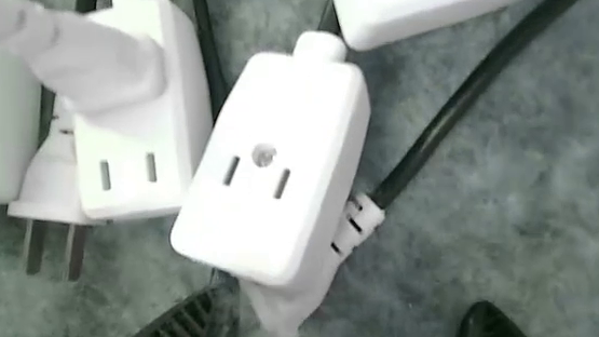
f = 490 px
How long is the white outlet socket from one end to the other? 5.6 centimetres
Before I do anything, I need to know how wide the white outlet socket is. 3.2 centimetres
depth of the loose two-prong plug 12.6 centimetres
